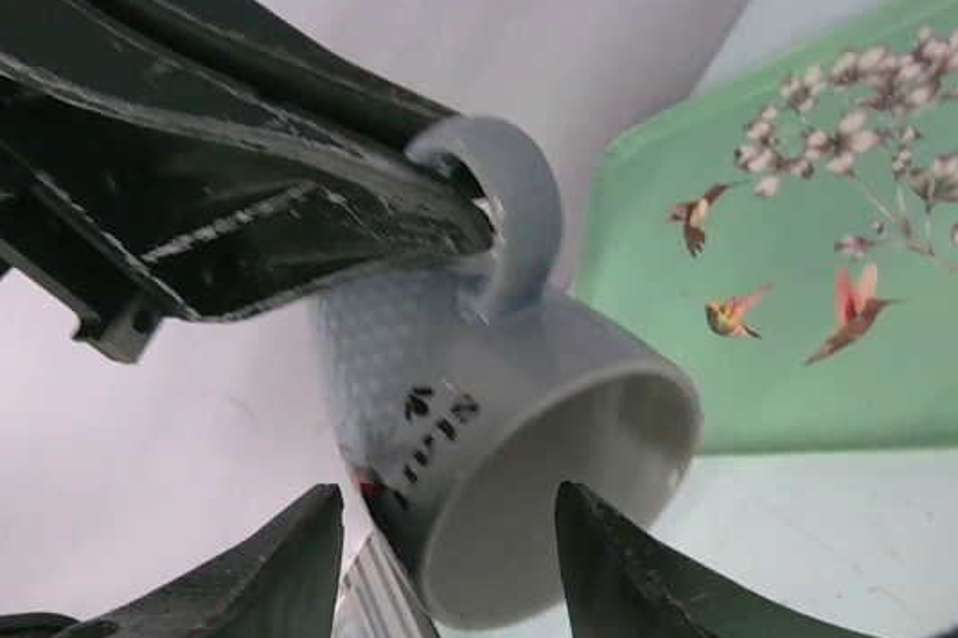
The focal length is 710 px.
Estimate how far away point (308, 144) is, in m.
0.129
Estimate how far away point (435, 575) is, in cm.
13.6
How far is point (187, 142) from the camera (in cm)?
14.3
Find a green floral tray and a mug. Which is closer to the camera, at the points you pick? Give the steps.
Green floral tray: at (802, 232), depth ~ 47.9 cm
Mug: at (479, 389), depth ~ 12.5 cm
Comparison: 12.5 < 47.9
Closer: mug
